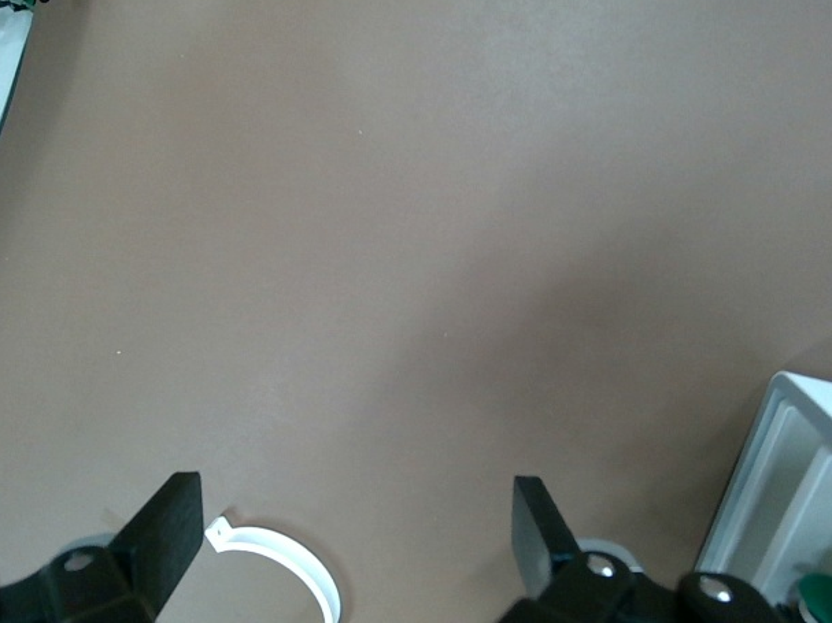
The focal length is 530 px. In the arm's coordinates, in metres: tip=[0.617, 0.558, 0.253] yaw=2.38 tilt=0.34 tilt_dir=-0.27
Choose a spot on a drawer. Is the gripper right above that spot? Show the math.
Drawer: at (779, 474)
Spot straight below the gripper: (480, 286)
Gap right in the picture ≈ 0.198 m
Gap up in the picture ≈ -0.100 m
Picture right, in the arm's axes = (cos(yaw), sin(yaw)) = (cos(2.38), sin(2.38)) = (-0.724, 0.690)
Picture up, in the arm's axes = (-sin(yaw), cos(yaw)) = (-0.690, -0.724)
Move = gap right × picture right + gap up × picture up = 0.198 × (-0.724, 0.690) + (-0.100) × (-0.690, -0.724) = (-0.074, 0.209) m
New position = tip + move = (0.617, 0.558) + (-0.074, 0.209) = (0.543, 0.767) m
Distance to move = √((-0.074)² + 0.209²) = 0.222 m
Lined up (within 0.02 m)? 0.222 ≥ 0.02, so no
